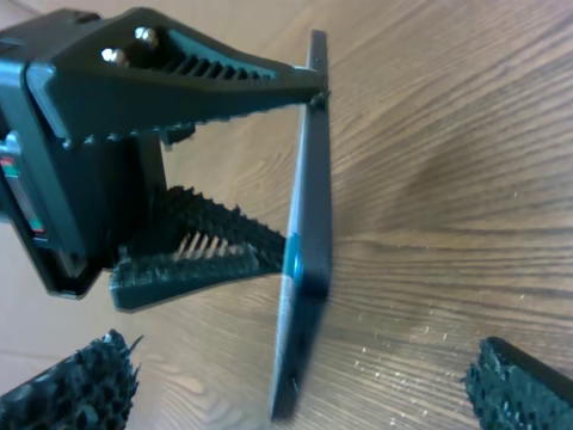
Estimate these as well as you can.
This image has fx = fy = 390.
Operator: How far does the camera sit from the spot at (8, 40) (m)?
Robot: The camera is 0.115 m from the spot at (8, 40).
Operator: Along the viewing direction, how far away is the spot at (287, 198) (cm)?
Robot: Its depth is about 42.7 cm.
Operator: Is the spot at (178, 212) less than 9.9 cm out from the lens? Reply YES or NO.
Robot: NO
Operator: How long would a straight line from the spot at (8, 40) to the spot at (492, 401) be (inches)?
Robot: About 6.3 in.
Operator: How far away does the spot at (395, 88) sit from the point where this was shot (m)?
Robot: It's roughly 0.326 m from the lens.
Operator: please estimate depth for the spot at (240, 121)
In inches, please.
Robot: Its depth is about 25.9 in.
